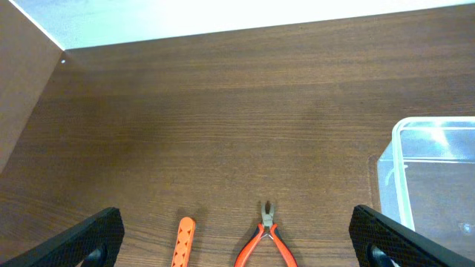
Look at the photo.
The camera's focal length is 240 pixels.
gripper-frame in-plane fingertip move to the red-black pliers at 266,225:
Right 4 centimeters and down 18 centimeters.
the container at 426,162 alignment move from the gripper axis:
Right 25 centimeters and down 10 centimeters.
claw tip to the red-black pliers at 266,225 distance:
24 centimeters.
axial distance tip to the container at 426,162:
20 centimeters.
